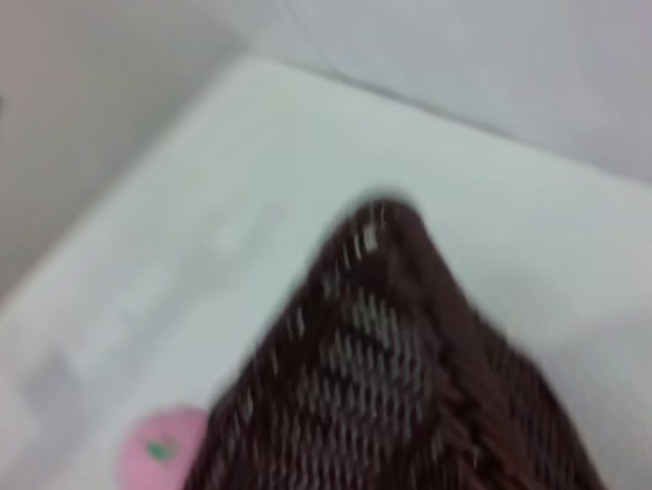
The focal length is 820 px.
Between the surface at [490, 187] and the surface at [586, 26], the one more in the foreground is the surface at [586, 26].
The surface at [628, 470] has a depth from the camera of 41.9 cm.
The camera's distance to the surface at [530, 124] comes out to 55.1 cm.
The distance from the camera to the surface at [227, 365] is 64.5 cm.
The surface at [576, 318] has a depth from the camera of 48.7 cm.
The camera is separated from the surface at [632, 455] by 42.1 cm.
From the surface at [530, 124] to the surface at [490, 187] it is 6.3 cm.
